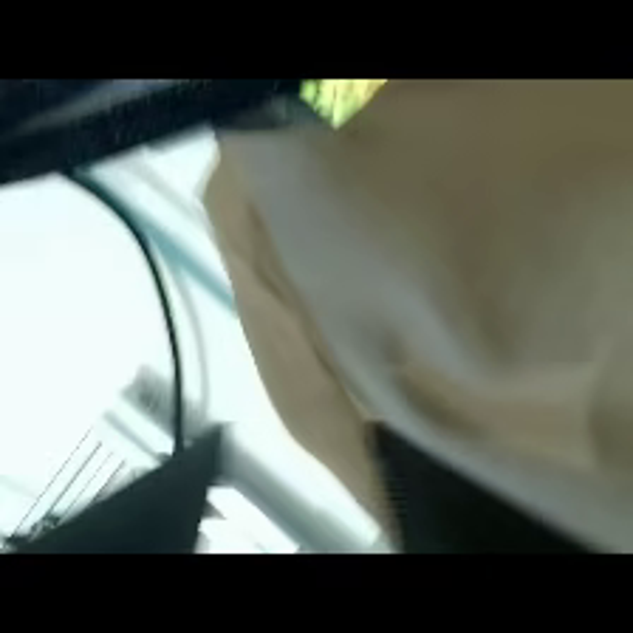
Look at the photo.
Input: Please report the distance between the lens and the point at (38, 190).
(a) 0.267 m
(b) 0.188 m
Output: a
Input: How much distance lies between the point at (284, 532) and the point at (162, 385), point to point?
(a) 0.078 m
(b) 0.153 m
(c) 0.581 m
(d) 0.298 m
Output: a
Input: Looking from the camera, how much further away is the point at (122, 399) than the point at (380, 187)?
(a) 0.013 m
(b) 0.038 m
(c) 0.027 m
(d) 0.019 m
Output: b
Input: the depth at the point at (162, 385)?
(a) 0.486 m
(b) 0.278 m
Output: b
Input: How far away from the viewer does the point at (284, 532) sit?
(a) 0.151 m
(b) 0.279 m
Output: b
Input: how far is it the point at (122, 399) to the point at (38, 190)
(a) 0.179 m
(b) 0.091 m
(c) 0.046 m
(d) 0.355 m
Output: b
